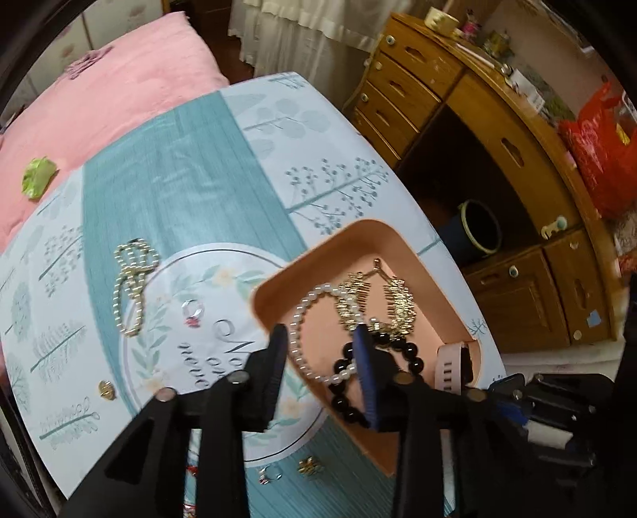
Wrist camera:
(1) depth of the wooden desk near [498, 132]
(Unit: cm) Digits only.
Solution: 43.3
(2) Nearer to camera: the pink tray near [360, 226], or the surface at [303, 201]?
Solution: pink tray near [360, 226]
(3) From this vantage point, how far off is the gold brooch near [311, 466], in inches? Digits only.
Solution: 6.6
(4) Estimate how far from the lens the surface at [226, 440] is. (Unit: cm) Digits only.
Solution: 5.1
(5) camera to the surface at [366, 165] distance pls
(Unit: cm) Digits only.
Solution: 26.2
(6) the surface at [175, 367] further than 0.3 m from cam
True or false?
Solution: False
